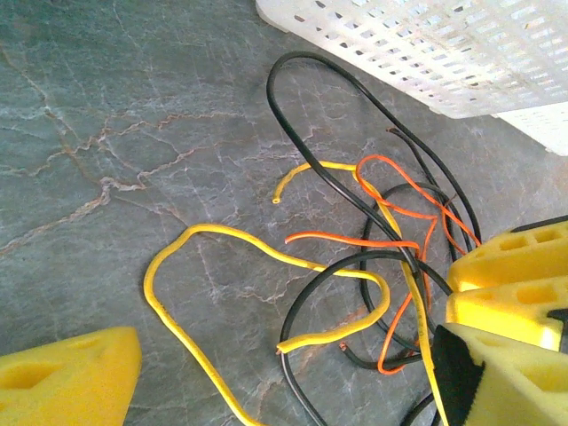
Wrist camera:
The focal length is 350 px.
For pointing straight at the white perforated plastic basket at (470, 58), is the needed shift up or down in the camera frame?

up

Tell me whether the white perforated plastic basket at (470, 58) sits left of the fingers. (Y/N)

N

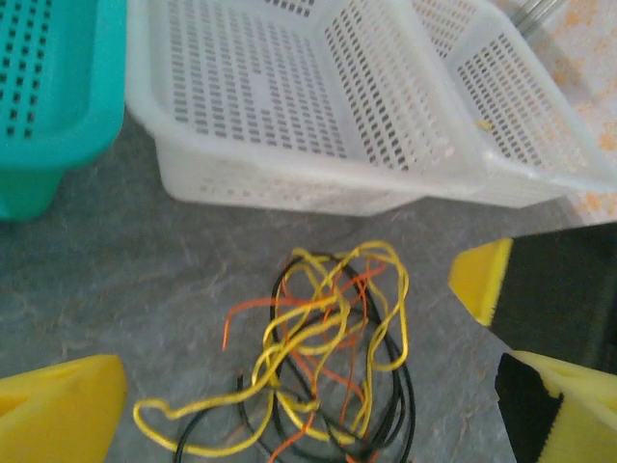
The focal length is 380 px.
For pointing straight at the teal basket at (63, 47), is the needed shift up or down in the camera frame?

up

Tell me whether the teal basket sits left of the fingers. (Y/N)

Y

